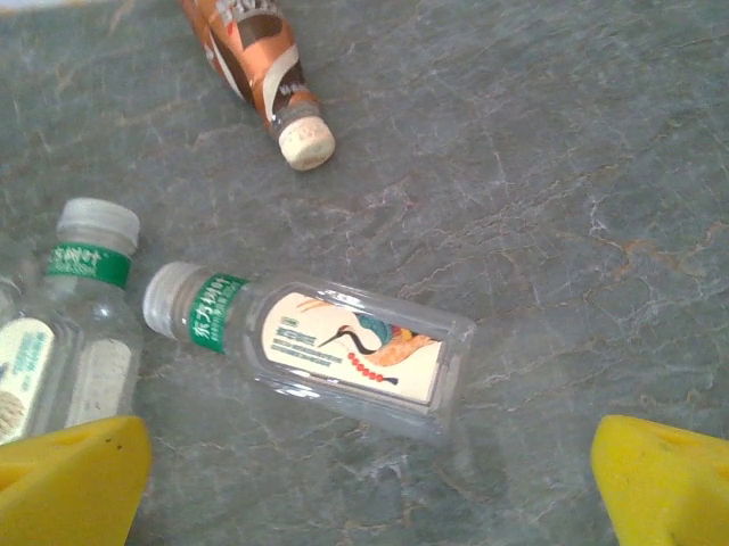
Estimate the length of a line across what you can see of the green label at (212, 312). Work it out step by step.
Physical span ≈ 3.8 cm
Edge pixels: (201, 346), (226, 274)
Apparent span = √((226 − 201)² + (346 − 274)²) = 76 px
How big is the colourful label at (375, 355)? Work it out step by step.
Physical span ≈ 7.8 cm
Edge pixels: (266, 320), (436, 375)
Apparent span = √((436 − 266)² + (375 − 320)²) = 179 px
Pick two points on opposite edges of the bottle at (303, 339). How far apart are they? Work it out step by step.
Physical span ≈ 5.2 cm
Edge pixels: (289, 394), (320, 280)
Apparent span = √((320 − 289)² + (394 − 280)²) = 118 px
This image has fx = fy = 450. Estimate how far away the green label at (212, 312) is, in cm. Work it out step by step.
Distance = focal length × physical span ÷ apparent span = 450 × 3.8 ÷ 76 = 22.5 cm
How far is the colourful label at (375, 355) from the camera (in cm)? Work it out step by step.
Distance = focal length × physical span ÷ apparent span = 450 × 7.8 ÷ 179 = 19.6 cm
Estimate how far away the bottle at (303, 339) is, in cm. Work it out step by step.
Distance = focal length × physical span ÷ apparent span = 450 × 5.2 ÷ 118 = 19.8 cm
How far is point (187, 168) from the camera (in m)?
0.304
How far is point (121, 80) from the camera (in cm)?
34.0
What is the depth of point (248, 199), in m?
0.290
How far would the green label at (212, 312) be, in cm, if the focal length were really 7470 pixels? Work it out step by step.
Distance = focal length × physical span ÷ apparent span = 7470 × 3.8 ÷ 76 = 373.5 cm
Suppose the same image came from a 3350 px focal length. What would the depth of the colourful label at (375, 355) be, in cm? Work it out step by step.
Distance = focal length × physical span ÷ apparent span = 3350 × 7.8 ÷ 179 = 146.0 cm
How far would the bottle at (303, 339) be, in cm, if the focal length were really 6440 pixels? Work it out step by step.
Distance = focal length × physical span ÷ apparent span = 6440 × 5.2 ÷ 118 = 283.8 cm
